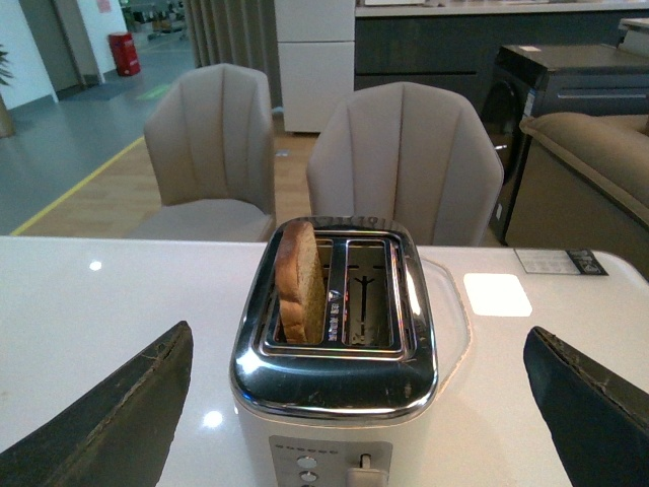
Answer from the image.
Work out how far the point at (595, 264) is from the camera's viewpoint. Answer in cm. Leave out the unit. 69.0
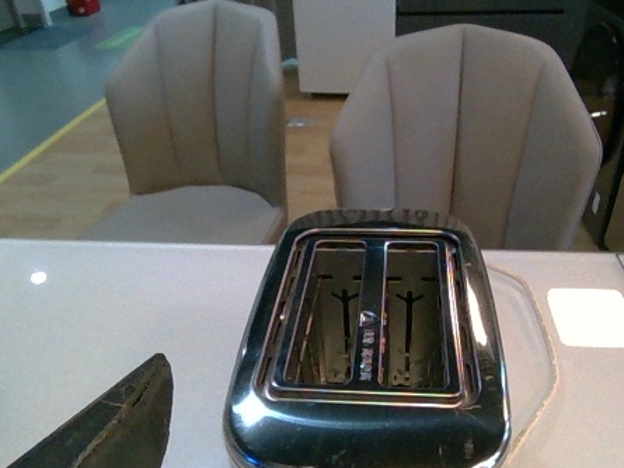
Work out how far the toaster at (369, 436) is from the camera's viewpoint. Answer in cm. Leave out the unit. 26.7
